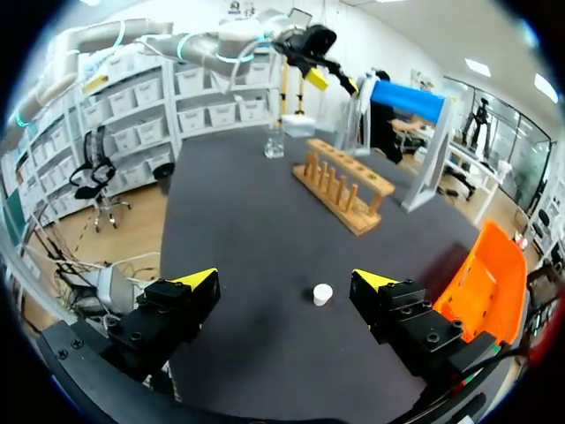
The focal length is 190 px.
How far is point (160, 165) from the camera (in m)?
1.673
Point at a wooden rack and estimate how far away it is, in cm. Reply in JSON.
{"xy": [359, 216], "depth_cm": 32.1}
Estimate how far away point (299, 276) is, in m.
0.244
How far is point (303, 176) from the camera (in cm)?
43.4
